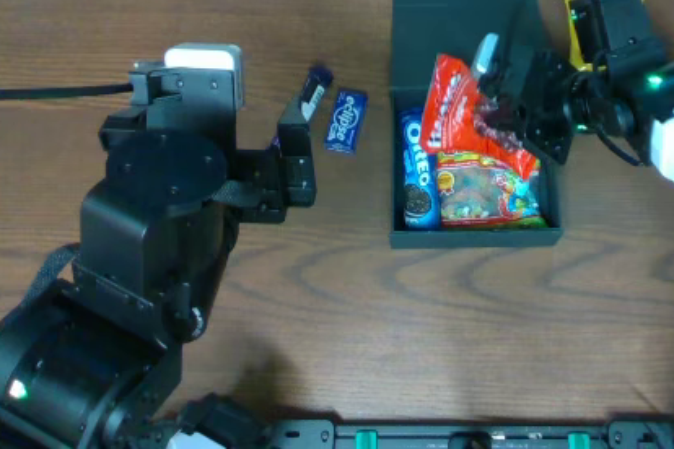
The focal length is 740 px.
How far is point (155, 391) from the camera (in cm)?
38.3
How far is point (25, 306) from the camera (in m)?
0.389
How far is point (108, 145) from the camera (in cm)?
50.0
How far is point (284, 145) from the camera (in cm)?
50.6
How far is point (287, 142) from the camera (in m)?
0.504
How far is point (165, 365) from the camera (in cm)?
38.1
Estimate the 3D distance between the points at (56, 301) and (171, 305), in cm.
5.8
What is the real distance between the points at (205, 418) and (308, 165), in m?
0.320
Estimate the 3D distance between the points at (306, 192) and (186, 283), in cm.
14.5
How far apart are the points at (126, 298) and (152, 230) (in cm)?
5.1
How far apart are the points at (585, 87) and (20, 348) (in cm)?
49.8
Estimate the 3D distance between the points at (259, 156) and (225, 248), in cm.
6.2
